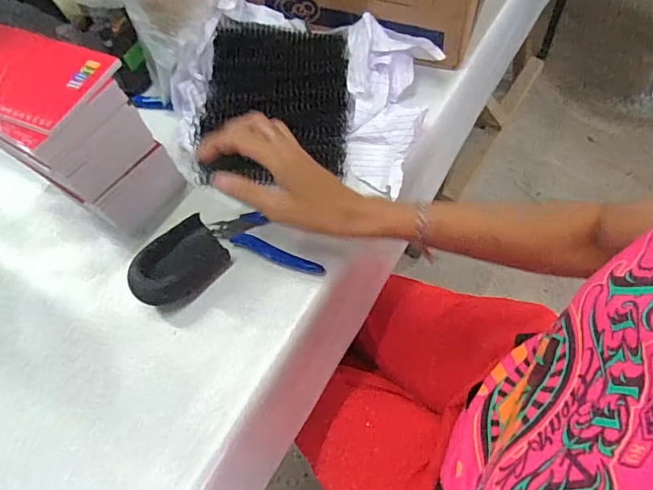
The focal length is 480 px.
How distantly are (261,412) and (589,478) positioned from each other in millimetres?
277

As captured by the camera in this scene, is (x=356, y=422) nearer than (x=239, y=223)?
No

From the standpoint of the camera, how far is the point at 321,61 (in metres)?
0.556

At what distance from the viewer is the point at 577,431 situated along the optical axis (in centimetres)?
24.6

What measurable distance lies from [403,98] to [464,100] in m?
0.104

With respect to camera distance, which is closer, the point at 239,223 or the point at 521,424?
the point at 521,424

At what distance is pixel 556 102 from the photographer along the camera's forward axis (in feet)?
5.485

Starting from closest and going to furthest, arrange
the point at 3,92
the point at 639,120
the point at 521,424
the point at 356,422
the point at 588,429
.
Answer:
1. the point at 588,429
2. the point at 521,424
3. the point at 3,92
4. the point at 356,422
5. the point at 639,120

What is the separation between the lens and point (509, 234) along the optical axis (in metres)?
0.398

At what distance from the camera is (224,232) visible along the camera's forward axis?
1.592ft

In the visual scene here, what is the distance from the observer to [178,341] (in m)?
0.446

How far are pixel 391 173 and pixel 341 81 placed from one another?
0.141m

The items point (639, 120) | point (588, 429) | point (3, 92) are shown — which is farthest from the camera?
point (639, 120)

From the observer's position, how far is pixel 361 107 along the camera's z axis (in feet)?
1.689

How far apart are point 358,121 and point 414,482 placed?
39.0 centimetres

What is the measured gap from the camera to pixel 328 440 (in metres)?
0.585

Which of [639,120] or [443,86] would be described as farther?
[639,120]

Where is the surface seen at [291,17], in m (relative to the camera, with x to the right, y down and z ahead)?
(-0.041, -0.281, 0.577)

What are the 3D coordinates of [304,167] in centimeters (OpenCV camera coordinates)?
(-1.7, -6.7, 40.7)

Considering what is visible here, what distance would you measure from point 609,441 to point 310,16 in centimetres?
53.4

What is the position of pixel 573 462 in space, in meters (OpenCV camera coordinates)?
(0.125, 0.109, 0.233)

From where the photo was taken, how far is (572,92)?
5.443 ft

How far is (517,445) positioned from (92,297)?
1.297 feet
